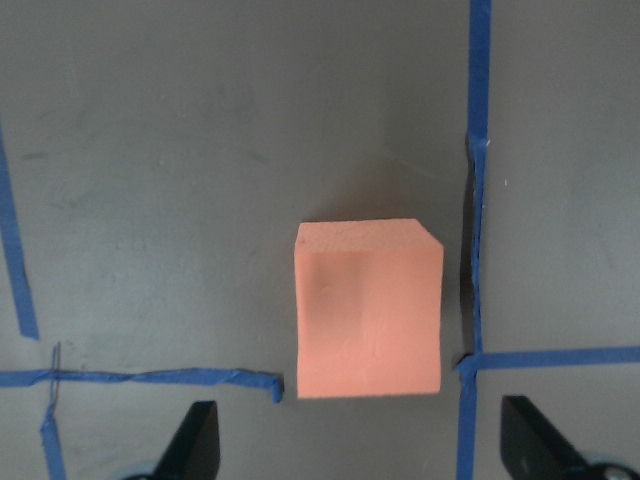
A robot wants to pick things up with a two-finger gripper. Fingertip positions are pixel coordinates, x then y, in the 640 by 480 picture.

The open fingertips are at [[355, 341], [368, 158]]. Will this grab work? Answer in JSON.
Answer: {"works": false, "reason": "finger_hits_object"}

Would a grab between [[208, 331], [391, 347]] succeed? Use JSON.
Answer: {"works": false, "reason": "finger_hits_object"}

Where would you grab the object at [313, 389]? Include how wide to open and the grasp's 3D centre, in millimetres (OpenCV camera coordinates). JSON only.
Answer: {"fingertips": [[276, 301], [446, 296]], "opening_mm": 78, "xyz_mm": [18, 26, 212]}

